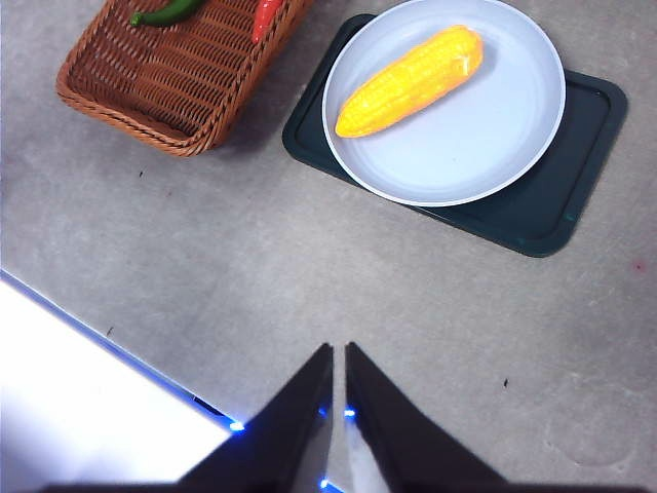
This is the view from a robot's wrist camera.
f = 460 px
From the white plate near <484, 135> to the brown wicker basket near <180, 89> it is 30.6 cm.
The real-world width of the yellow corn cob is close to 4.6 cm.
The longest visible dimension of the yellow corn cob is 13.9 cm.
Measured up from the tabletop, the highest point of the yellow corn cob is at 5.0 cm.
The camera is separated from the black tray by 37.1 cm.
